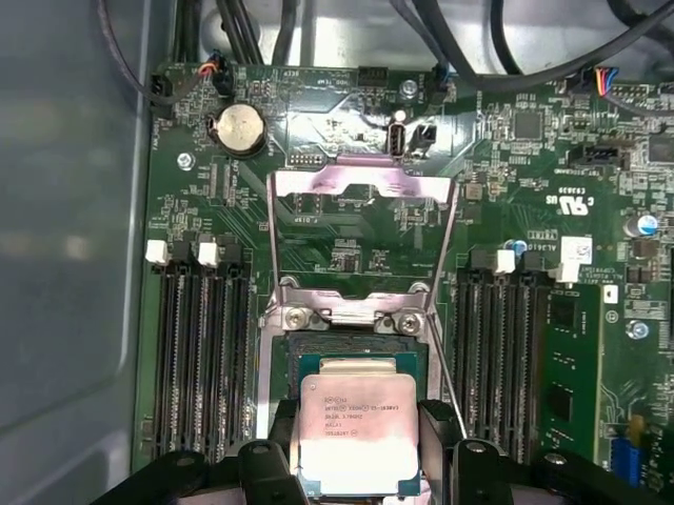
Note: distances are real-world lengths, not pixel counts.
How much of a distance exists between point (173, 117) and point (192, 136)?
0.039 feet

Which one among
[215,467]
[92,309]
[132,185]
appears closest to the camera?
[215,467]

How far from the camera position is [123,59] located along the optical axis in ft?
0.490

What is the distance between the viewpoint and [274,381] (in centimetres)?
17.4

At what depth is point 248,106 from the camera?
174 millimetres

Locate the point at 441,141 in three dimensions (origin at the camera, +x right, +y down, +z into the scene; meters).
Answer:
(0.046, -0.050, 0.179)

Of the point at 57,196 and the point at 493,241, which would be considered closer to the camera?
the point at 57,196

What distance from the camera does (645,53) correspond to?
191mm

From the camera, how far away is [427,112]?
180mm

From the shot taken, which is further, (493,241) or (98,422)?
(493,241)

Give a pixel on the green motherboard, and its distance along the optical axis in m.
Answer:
(506, 188), 0.178 m

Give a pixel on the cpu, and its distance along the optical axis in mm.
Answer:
(359, 426), 153 mm

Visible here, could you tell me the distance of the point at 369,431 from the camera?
0.153 meters

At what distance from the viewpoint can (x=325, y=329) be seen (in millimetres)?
172

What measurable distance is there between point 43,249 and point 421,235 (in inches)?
5.32

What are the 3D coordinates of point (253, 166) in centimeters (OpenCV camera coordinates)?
(-3.5, -3.9, 17.9)

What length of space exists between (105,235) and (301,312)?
8.0 centimetres

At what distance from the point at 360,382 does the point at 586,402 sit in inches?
3.12

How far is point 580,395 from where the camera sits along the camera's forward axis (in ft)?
0.482
